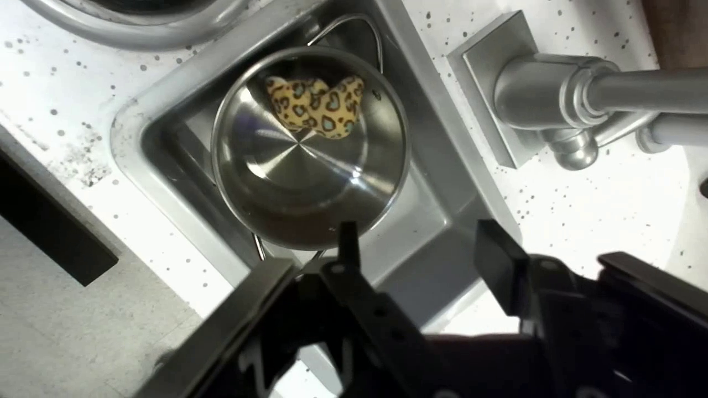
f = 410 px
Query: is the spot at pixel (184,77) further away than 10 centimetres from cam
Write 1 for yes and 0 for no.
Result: 1
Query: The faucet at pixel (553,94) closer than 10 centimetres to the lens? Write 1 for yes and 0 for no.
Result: 0
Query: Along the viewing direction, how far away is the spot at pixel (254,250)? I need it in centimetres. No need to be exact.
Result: Looks like 26 centimetres.
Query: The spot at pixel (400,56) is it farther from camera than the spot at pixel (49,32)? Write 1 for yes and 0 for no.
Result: 1
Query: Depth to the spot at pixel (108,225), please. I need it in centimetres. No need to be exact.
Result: Depth: 22 centimetres.
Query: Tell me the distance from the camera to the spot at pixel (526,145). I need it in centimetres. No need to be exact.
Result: Somewhere near 27 centimetres.
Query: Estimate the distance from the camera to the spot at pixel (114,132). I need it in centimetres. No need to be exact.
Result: The spot at pixel (114,132) sits about 21 centimetres away.
